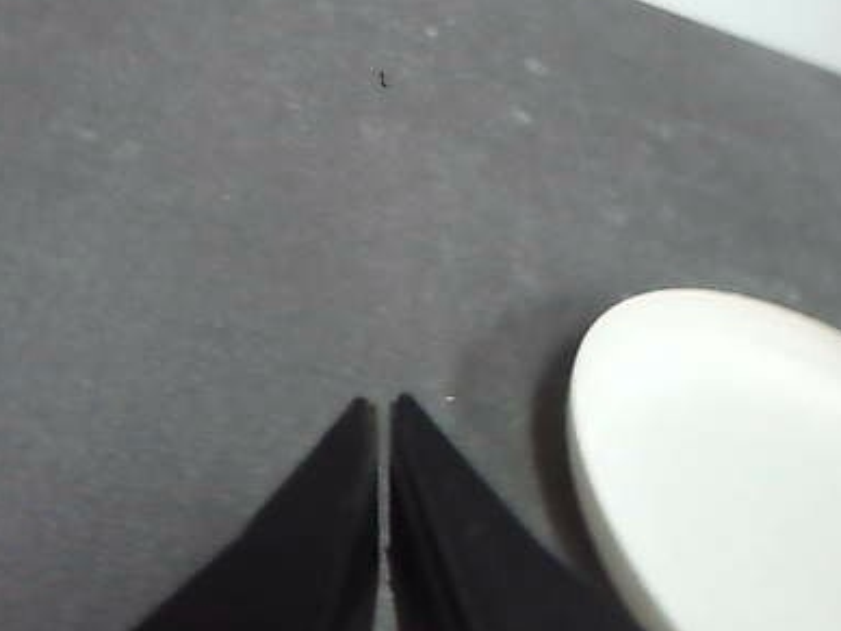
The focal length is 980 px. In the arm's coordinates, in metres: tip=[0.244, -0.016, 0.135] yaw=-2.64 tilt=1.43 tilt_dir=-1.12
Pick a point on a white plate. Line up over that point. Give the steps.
White plate: pixel (803, 517)
Where the gripper would land: below the picture
Offset right in the picture ≈ 0.182 m
Offset up in the picture ≈ 0.134 m
Picture right, in the arm's axes = (cos(yaw), sin(yaw)) = (cos(-2.64), sin(-2.64)) = (-0.877, -0.481)
Picture up, in the arm's axes = (-sin(yaw), cos(yaw)) = (0.481, -0.877)
Move = offset right · picture right + offset up · picture up = 0.182 · (-0.877, -0.481) + 0.134 · (0.481, -0.877) = (-0.095, -0.205) m
New position = tip + move = (0.244, -0.016) + (-0.095, -0.205) = (0.149, -0.221) m
Distance to move = √((-0.095)² + (-0.205)²) = 0.226 m
Lined up before the move (within 0.02 m)? 0.226 ≥ 0.02, so no
